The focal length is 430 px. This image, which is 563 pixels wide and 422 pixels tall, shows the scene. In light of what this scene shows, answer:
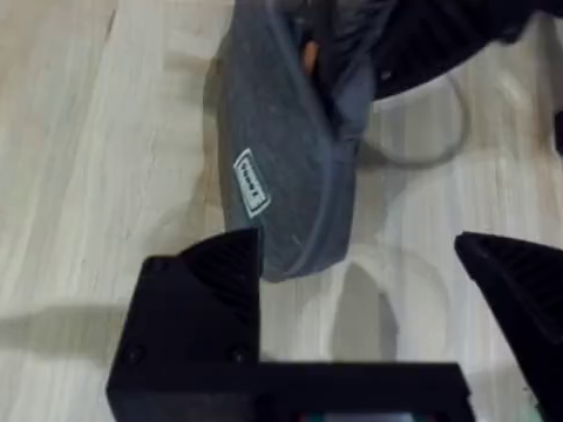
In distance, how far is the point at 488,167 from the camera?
38.6cm

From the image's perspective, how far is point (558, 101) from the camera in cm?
43.5

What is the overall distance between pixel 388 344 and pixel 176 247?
167mm

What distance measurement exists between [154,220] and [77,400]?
0.389 feet

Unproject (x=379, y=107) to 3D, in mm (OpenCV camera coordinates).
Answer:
(85, -90, 375)

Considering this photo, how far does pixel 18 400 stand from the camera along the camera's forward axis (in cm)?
23.9

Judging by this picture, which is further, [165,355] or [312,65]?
[312,65]

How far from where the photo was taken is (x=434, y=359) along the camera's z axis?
317 mm

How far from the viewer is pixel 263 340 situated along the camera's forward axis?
28.6 centimetres

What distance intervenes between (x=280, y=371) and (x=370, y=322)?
217 mm

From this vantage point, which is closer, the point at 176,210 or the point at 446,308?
the point at 176,210

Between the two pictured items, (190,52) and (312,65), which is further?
(190,52)

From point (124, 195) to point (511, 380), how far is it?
0.317 m

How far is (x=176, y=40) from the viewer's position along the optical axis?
341 mm

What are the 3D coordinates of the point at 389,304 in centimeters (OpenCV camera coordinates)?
(8.1, 6.9, 32.1)

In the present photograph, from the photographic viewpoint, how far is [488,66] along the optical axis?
1.390ft

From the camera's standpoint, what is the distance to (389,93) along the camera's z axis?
0.192 meters
